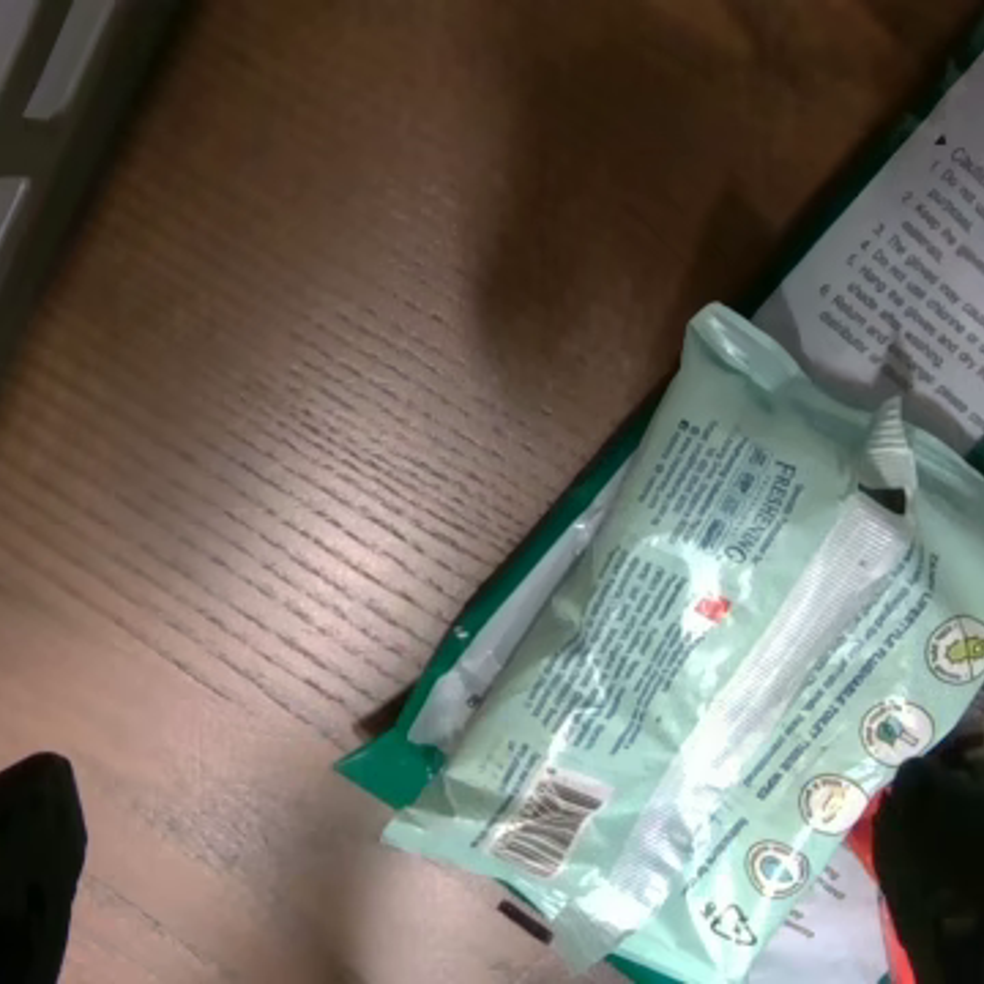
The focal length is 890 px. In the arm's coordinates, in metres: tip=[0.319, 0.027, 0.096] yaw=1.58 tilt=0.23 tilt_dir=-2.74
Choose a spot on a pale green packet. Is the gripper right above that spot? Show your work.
Pale green packet: pixel (758, 646)
Spot straight below the gripper: (510, 526)
Error right in the image ≈ 0.048 m
Error up in the image ≈ -0.011 m
Image right, in the arm's axes = (cos(yaw), sin(yaw)) = (cos(1.58), sin(1.58)) = (-0.009, 1.000)
Image up, in the arm's axes = (-sin(yaw), cos(yaw)) = (-1.000, -0.009)
Move = error right × image right + error up × image up = 0.048 × (-0.009, 1.000) + (-0.011) × (-1.000, -0.009) = (0.011, 0.048) m
New position = tip + move = (0.319, 0.027) + (0.011, 0.048) = (0.330, 0.075) m
Length of the move = √(0.011² + 0.048²) = 0.049 m
Lined up (within 0.02 m)? 0.049 ≥ 0.02, so no
